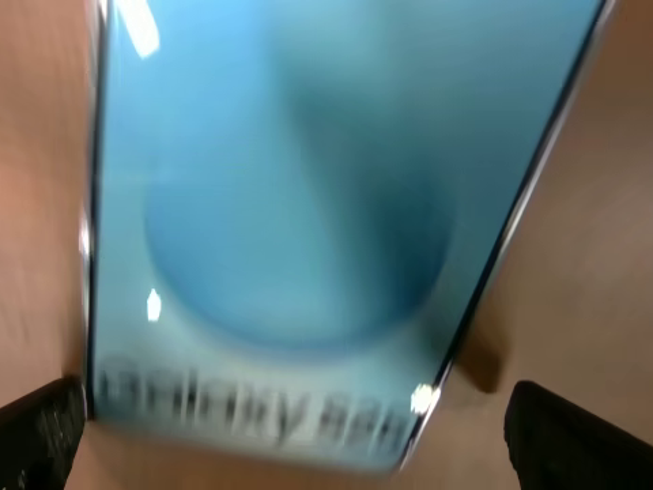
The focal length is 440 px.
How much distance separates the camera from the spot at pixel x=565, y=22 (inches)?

3

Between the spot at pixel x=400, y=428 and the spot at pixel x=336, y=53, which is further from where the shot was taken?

spot at pixel x=400, y=428

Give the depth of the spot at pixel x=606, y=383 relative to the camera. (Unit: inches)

4

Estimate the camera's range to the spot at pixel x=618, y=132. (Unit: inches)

3

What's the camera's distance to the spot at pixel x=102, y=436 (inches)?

4

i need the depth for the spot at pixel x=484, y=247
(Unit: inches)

3

